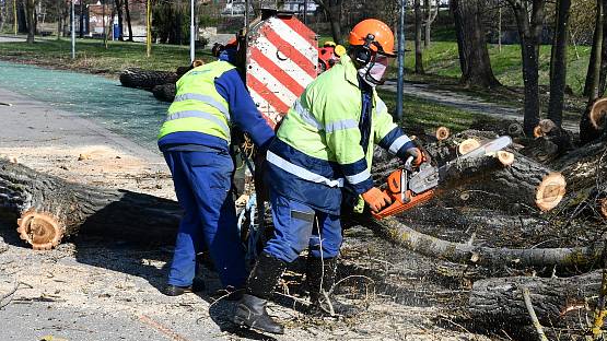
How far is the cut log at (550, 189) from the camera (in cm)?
677.5
